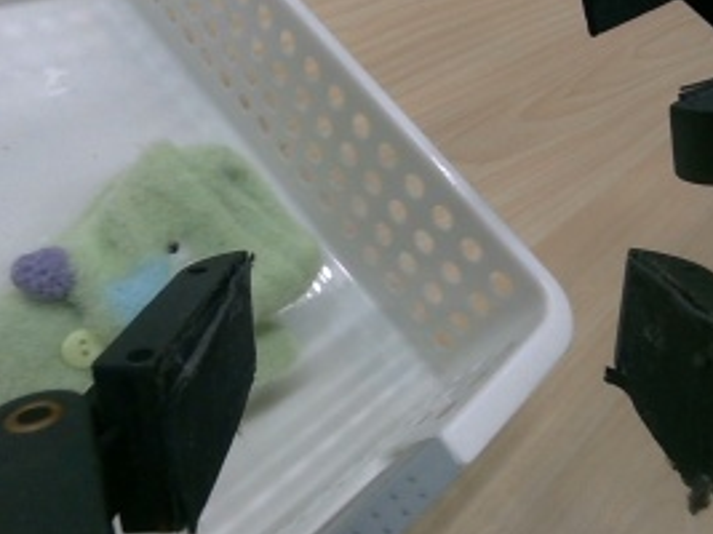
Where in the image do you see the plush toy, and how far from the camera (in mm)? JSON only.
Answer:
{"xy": [113, 276], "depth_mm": 178}

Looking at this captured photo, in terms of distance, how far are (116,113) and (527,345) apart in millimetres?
208

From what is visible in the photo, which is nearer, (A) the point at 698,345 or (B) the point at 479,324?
(A) the point at 698,345

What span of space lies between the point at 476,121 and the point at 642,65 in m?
0.18

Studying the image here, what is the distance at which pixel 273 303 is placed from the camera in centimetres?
19.9

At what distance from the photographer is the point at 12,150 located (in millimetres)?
243

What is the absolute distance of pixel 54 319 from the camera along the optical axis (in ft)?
0.57

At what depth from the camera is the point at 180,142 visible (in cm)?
26.8

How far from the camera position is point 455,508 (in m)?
0.22

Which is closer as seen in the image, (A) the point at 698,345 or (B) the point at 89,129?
(A) the point at 698,345

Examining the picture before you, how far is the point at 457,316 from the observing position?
215mm

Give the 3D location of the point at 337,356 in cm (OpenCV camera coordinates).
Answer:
(-0.7, 3.6, 23.8)

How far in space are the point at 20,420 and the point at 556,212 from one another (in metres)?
0.29

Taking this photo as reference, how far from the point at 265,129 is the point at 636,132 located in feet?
0.83

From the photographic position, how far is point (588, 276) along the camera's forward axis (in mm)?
297

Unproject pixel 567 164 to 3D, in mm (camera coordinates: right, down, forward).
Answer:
(125, -61, 335)

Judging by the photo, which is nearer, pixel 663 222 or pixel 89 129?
pixel 89 129

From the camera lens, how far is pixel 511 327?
0.19 m
